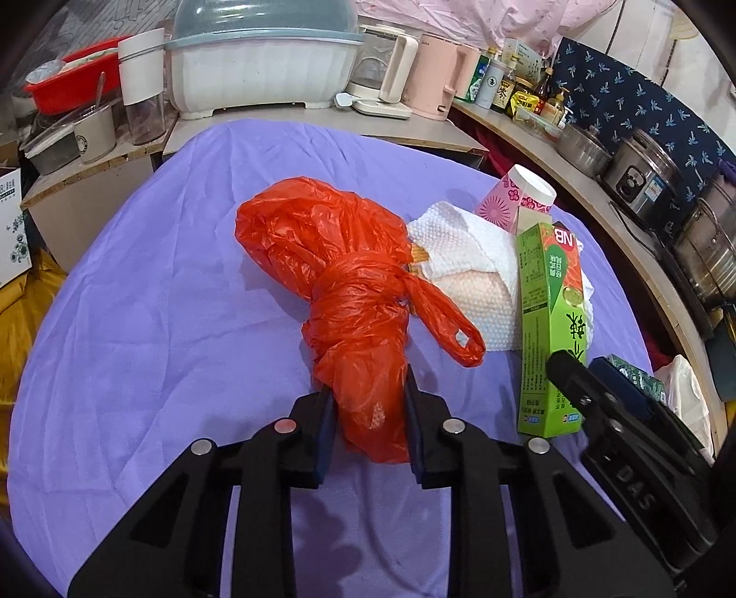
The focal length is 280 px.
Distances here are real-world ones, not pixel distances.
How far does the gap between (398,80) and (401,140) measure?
0.161 meters

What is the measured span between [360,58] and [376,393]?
0.814 meters

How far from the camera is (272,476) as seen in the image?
0.055 metres

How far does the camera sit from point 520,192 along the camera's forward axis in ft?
0.706

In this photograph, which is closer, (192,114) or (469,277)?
(469,277)

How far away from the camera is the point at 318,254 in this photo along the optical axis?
0.433 ft

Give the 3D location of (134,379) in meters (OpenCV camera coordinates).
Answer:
(-0.136, 0.047, 0.116)

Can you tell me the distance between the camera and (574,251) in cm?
16.9

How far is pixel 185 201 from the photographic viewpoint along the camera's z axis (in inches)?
8.11

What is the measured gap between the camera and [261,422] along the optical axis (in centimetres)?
12.7

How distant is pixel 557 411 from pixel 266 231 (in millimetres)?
196

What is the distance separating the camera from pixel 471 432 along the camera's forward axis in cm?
7.1

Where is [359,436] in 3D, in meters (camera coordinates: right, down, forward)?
(-0.004, 0.052, 0.097)

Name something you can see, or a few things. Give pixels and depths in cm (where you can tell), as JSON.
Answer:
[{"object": "lid", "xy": [264, 18]}, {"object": "red basin", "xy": [69, 78]}, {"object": "purple cloth", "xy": [161, 299], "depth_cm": 15.0}, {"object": "white plastic bag", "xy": [686, 396]}, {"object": "knotted red plastic bag", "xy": [350, 285], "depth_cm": 12.5}]

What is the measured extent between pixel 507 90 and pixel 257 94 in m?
0.826

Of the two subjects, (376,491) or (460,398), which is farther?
(460,398)

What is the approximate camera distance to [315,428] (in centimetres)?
7.7

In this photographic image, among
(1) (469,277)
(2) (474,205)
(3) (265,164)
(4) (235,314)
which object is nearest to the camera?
(4) (235,314)
